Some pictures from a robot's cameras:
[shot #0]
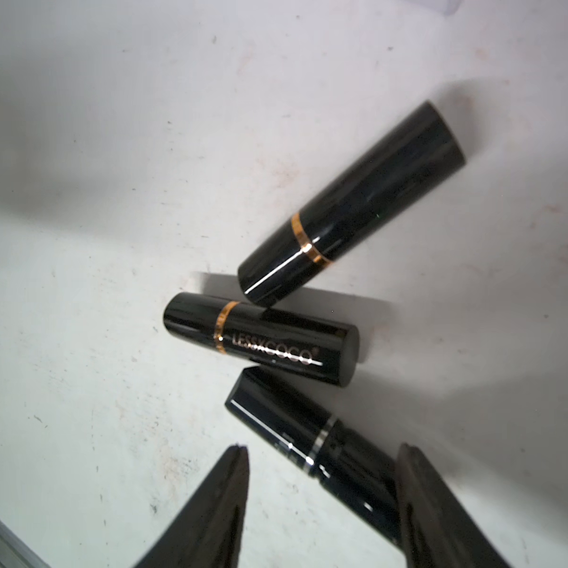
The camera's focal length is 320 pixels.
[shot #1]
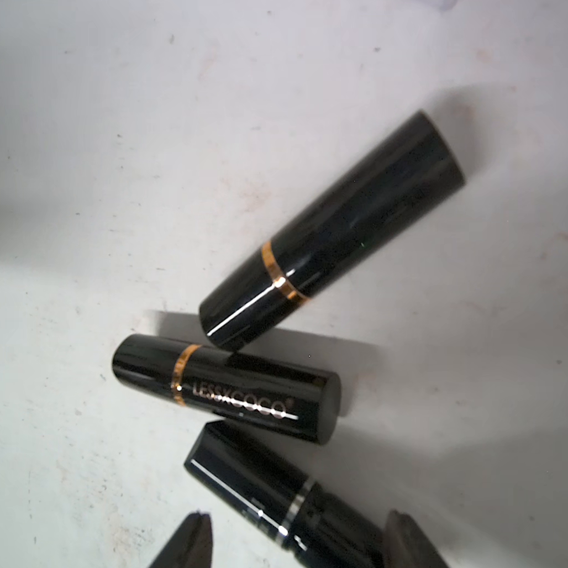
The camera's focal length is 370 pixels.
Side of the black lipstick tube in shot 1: right.
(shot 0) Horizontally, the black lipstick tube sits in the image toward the right.
